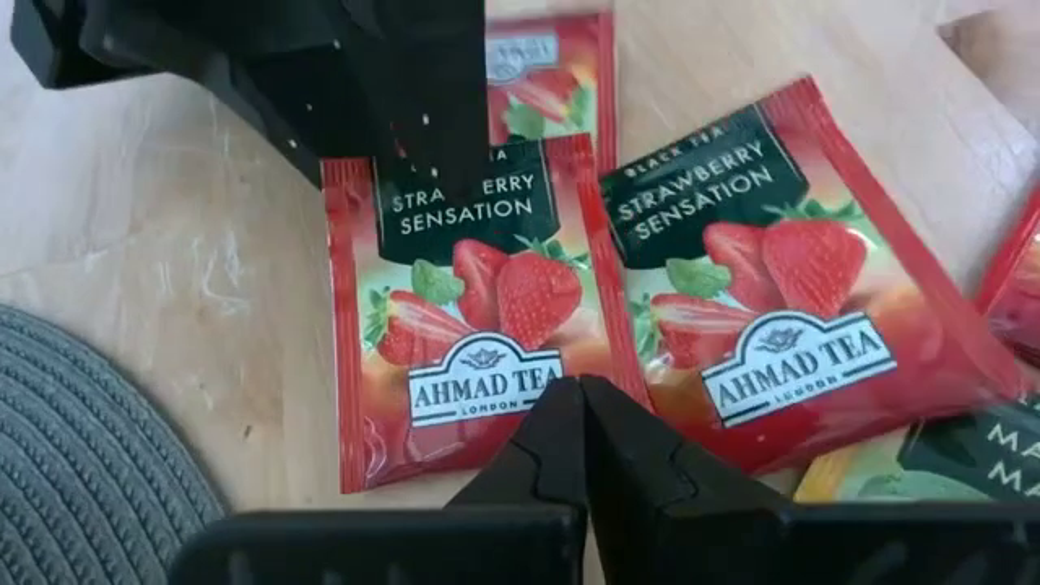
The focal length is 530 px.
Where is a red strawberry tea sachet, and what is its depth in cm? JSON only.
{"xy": [814, 342], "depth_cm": 10.1}
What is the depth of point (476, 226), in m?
0.124
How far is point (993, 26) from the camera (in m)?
0.135
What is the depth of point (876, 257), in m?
0.104
